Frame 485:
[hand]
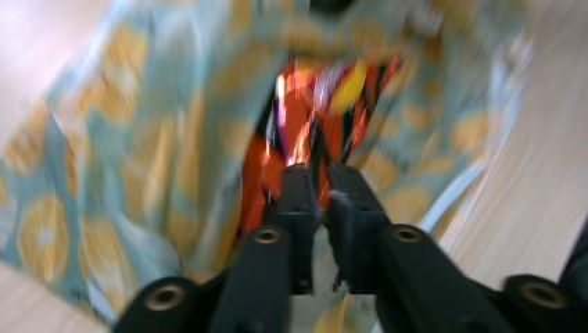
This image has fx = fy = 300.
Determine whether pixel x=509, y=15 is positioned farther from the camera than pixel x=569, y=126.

yep

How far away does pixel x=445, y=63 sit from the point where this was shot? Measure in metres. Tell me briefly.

Roughly 0.242m from the viewpoint.

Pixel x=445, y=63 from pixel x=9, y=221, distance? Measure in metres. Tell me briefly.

About 0.341m, straight-line.

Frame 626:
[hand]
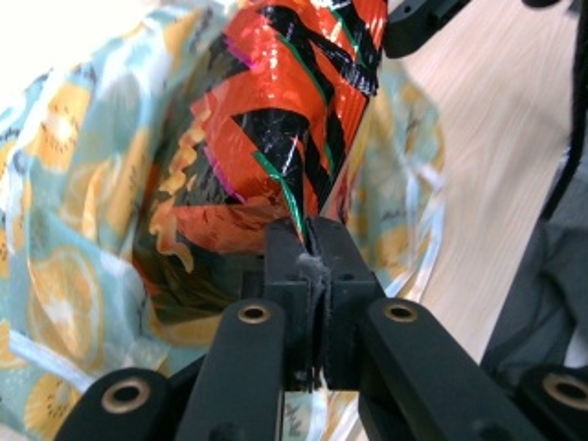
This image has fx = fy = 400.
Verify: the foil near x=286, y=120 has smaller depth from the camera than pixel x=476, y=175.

yep

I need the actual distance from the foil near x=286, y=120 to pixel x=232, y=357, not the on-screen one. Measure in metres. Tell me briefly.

0.067m or so.

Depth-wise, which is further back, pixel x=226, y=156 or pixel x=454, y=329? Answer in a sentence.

That would be pixel x=454, y=329.

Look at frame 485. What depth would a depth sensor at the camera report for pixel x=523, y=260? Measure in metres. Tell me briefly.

Maybe 0.188m.

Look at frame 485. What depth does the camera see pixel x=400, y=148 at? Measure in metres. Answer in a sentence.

The depth is 0.221m.

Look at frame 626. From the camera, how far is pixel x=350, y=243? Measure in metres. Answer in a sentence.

It's roughly 0.095m from the lens.

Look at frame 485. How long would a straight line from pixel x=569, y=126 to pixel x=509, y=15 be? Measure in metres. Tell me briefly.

Somewhere around 0.110m.

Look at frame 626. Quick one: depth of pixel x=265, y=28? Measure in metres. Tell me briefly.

Depth: 0.118m.

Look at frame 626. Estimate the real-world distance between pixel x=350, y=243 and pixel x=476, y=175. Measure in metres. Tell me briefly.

About 0.293m.

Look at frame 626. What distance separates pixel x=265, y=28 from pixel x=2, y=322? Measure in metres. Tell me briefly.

Just about 0.223m.

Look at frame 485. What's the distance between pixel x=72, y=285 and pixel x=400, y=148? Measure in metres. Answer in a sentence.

That's roughly 0.239m.

